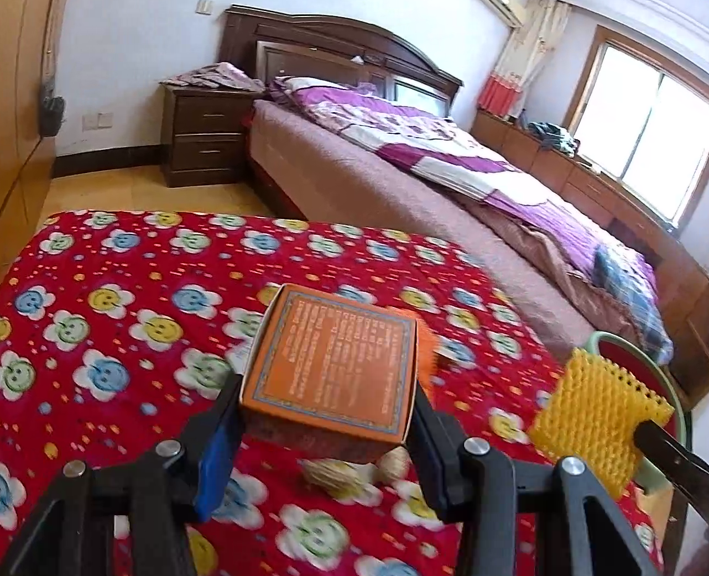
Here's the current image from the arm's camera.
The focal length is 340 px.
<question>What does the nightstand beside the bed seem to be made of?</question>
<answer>Dark brown wood</answer>
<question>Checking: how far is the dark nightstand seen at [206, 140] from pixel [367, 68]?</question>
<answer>That's roughly 123.6 cm.</answer>
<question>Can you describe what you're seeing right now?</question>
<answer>I see a bedroom with a bed, a nightstand and a bright window, and in front a red cloth with smiling flowers, above which black gripper fingers hold an orange box while a yellow textured piece is held at the right.</answer>
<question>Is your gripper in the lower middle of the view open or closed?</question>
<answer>It is closed around an orange box, with the fingers held apart by it.</answer>
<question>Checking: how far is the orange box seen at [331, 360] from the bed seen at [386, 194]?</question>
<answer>Best guess: 93.5 cm.</answer>
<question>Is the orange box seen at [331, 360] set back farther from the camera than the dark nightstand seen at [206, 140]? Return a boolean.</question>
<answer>False</answer>
